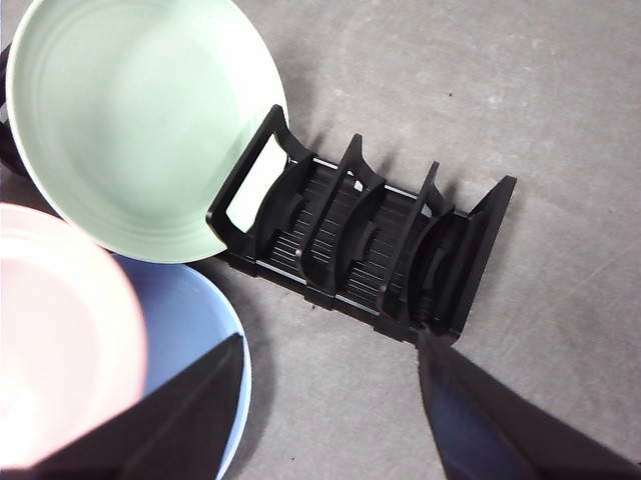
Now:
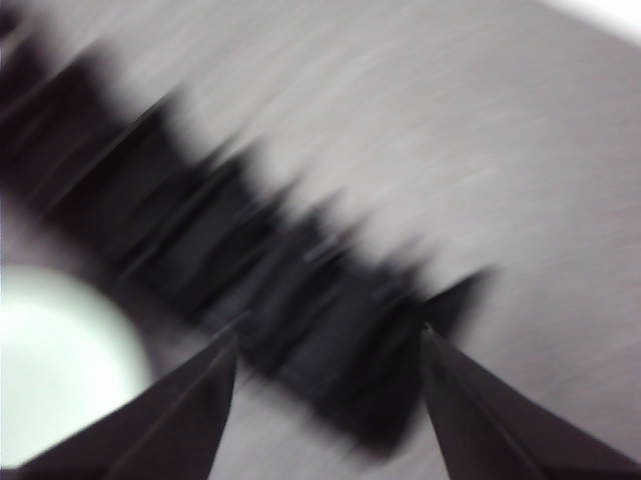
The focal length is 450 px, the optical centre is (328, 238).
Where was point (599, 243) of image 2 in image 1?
[612, 145]
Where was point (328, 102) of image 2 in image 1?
[336, 58]
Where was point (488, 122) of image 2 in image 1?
[491, 49]
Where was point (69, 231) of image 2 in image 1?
hidden
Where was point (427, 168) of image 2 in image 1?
[438, 103]
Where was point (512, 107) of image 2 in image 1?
[512, 31]
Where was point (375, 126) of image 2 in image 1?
[384, 72]
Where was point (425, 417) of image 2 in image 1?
[467, 320]
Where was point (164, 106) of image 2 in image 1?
hidden
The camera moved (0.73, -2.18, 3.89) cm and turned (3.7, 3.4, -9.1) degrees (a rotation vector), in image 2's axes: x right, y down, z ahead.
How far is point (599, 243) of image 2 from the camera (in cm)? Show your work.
In image 1: (612, 145)
Lens distortion: small
Corrected for the turn = (612, 145) rotated by (-3.7, -3.4, 9.1) degrees = (582, 219)
Parallax in y = 219 - 243 = -24 px
Pixels from centre = 219 - 238 = -19 px
Depth = (focal length · move down - pixels from centre · move ahead) / parallax = (450 · (-2.18) - (-19) · 3.89) / (-24) = (-981 - (-73.91)) / (-24) = -907.09 / (-24) = 37.8 cm
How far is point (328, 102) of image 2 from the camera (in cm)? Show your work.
In image 1: (336, 58)
Lens distortion: small
Corrected for the turn = (336, 58) rotated by (-3.7, -3.4, 9.1) degrees = (335, 92)
Parallax in y = 92 - 102 = -10 px
Pixels from centre = 92 - 238 = -146 px
Depth = (focal length · move down - pixels from centre · move ahead) / parallax = (450 · (-2.18) - (-146) · 3.89) / (-10) = (-981 - (-567.94)) / (-10) = -413.06 / (-10) = 41.3 cm
